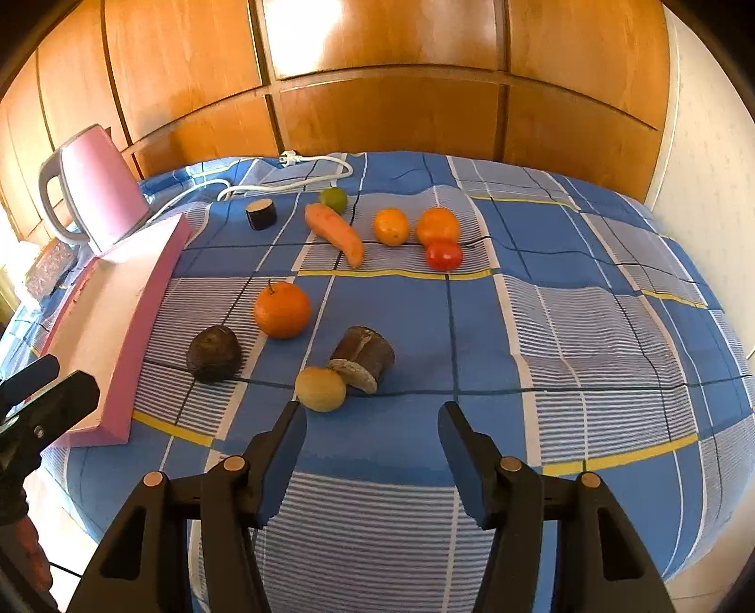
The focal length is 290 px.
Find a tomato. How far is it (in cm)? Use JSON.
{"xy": [443, 254], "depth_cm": 21.9}
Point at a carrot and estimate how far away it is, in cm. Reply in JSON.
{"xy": [335, 234], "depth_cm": 25.1}
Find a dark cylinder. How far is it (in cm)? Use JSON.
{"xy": [261, 214], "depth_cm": 29.0}
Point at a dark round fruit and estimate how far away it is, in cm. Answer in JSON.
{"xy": [213, 352], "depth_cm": 16.4}
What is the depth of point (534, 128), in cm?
35.1
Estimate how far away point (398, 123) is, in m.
0.392
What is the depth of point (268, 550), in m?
0.105
